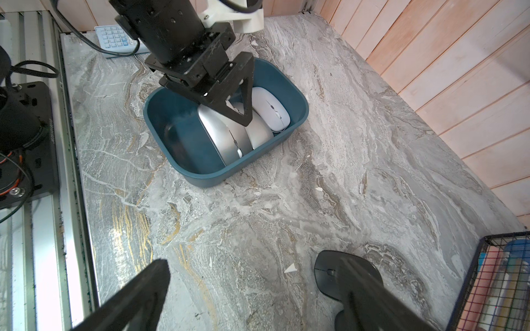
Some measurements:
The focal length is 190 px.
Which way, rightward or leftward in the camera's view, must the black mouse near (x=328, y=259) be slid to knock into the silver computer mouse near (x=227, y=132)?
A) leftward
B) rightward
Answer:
A) leftward
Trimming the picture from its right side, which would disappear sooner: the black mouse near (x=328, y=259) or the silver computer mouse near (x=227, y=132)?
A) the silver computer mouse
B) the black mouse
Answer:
B) the black mouse
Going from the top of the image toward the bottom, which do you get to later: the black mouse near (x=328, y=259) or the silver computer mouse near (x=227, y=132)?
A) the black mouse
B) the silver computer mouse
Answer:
A) the black mouse
